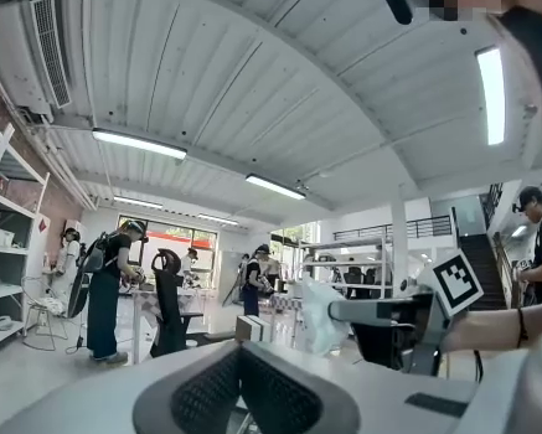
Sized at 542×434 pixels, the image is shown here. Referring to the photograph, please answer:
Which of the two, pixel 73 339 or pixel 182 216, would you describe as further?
pixel 182 216

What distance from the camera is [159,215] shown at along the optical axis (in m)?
4.641

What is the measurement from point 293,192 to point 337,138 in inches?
45.93

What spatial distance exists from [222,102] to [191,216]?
12.120ft

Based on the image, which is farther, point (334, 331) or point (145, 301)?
point (145, 301)

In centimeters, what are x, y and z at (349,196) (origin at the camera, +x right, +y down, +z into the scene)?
(169.2, -46.8, 405.5)

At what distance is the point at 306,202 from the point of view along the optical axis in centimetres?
447.5

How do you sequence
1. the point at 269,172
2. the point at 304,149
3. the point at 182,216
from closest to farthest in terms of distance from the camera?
1. the point at 304,149
2. the point at 269,172
3. the point at 182,216

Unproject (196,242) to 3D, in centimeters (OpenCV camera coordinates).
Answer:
(-209.1, 68.5, 495.2)

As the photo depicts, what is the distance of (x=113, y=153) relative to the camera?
8.293 ft

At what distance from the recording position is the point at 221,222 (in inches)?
202.59

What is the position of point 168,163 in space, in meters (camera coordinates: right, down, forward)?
(-1.777, -1.017, 3.007)

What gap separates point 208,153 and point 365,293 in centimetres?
399.9

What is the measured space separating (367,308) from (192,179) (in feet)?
12.833

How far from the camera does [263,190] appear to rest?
4031mm

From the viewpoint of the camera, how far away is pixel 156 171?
3245mm

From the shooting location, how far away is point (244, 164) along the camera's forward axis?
3.141m

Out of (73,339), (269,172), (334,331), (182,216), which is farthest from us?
(182,216)

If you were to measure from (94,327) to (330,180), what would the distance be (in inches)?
159.16

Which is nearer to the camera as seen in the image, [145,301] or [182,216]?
[145,301]

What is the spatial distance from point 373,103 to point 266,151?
5.154 feet

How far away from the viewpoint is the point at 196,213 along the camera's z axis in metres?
4.874

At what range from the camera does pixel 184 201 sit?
4.156 metres
